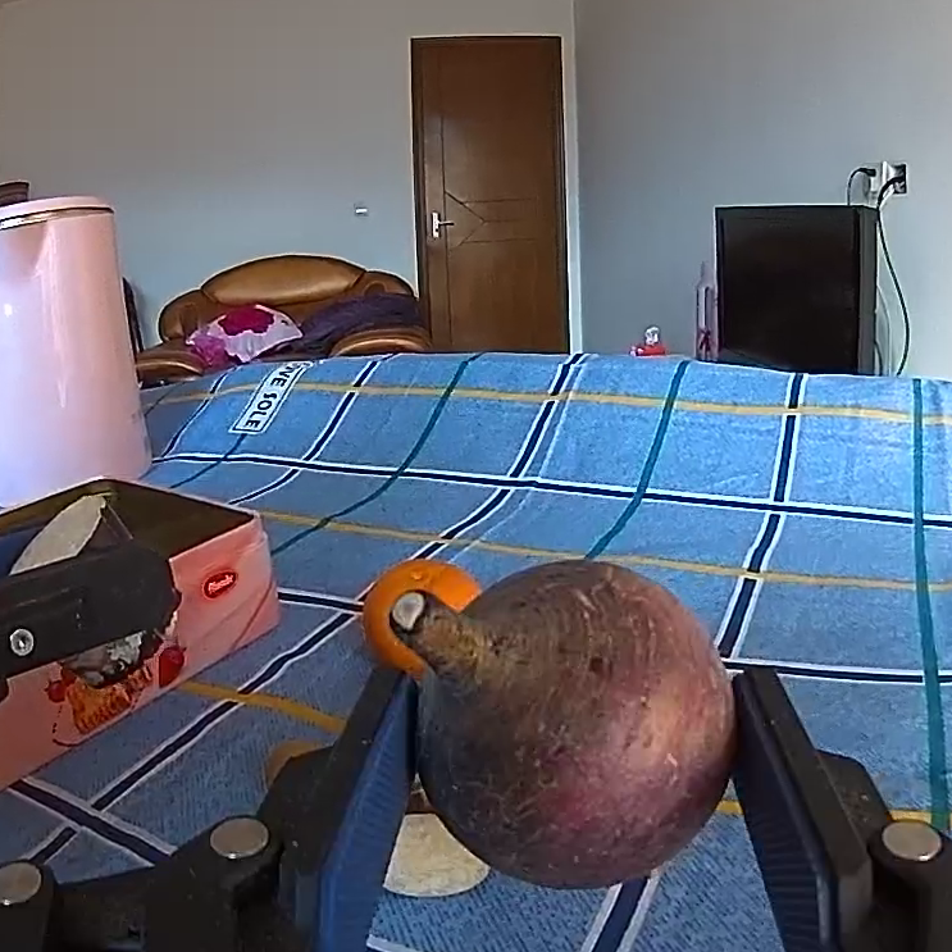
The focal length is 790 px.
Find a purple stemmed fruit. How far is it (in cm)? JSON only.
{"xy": [579, 729], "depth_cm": 9.4}
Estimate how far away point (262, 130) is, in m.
3.839
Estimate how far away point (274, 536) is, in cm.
41.1
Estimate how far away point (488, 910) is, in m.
0.174
